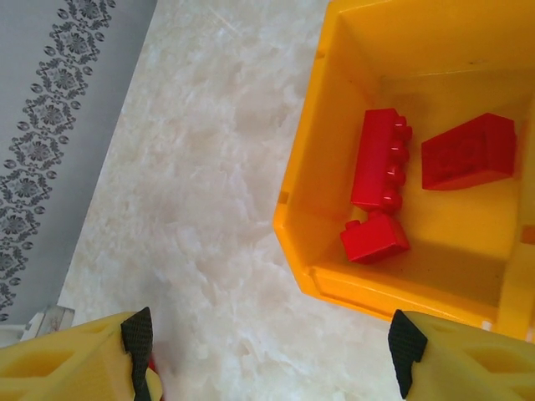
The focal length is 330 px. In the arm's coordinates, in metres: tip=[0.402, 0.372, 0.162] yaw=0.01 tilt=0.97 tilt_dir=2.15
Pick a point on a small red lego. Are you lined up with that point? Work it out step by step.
Small red lego: pixel (374, 240)
Spot straight below the gripper: (412, 318)
Offset right in the image ≈ -0.008 m
Offset up in the image ≈ 0.044 m
Image right, in the arm's axes = (cos(yaw), sin(yaw)) = (cos(0.01), sin(0.01)) = (1.000, 0.010)
Image up, in the arm's axes = (-sin(yaw), cos(yaw)) = (-0.010, 1.000)
Move = offset right × image right + offset up × image up = -0.008 × (1.000, 0.010) + 0.044 × (-0.010, 1.000) = (-0.008, 0.044) m
Goal = tip + move = (0.402, 0.372) + (-0.008, 0.044) = (0.394, 0.416) m
Distance to move = √((-0.008)² + 0.044²) = 0.045 m
Lined up (within 0.02 m)? 0.045 ≥ 0.02, so no
